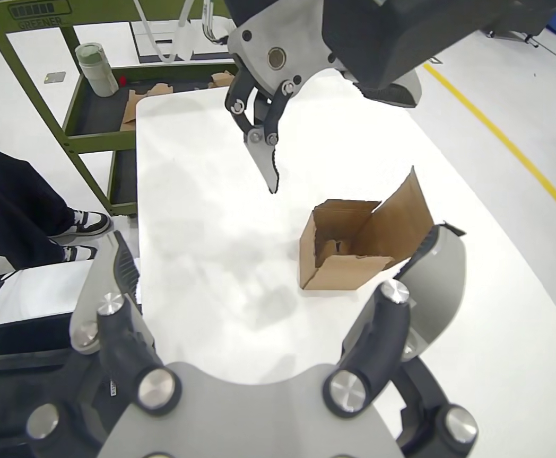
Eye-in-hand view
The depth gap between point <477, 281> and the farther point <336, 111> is 16.6 cm.
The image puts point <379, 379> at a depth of 6.6 cm.
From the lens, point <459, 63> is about 229.9 cm away.
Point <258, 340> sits 32.9 cm from the camera.
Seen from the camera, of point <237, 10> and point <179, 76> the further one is point <179, 76>.
